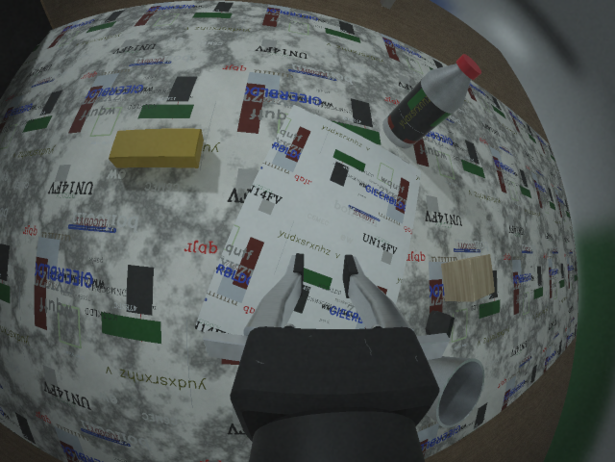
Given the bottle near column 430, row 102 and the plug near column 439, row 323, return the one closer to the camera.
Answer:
The bottle
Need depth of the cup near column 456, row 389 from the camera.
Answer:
203 millimetres
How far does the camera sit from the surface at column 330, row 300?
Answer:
255 millimetres
